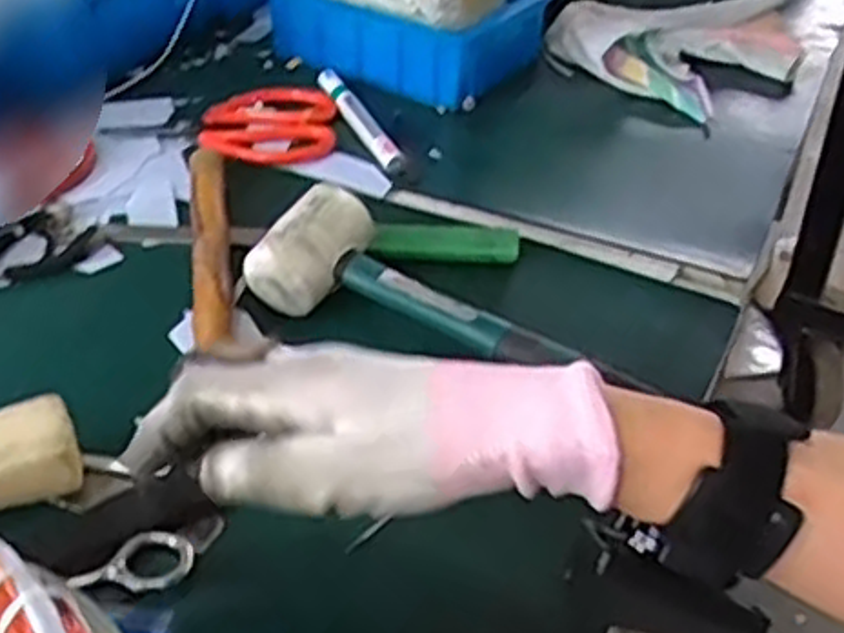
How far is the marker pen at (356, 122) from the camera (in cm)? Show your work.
Edge pixels: (319, 72), (401, 171)
Real size across the line of sight ≈ 9.2 cm
Apparent size = √((401 − 319)² + (171 − 72)²) = 129 px
Focal length ≈ 1050 px
Depth = focal length × real size / apparent size = 1050 × 9.2 / 129 = 74.9 cm
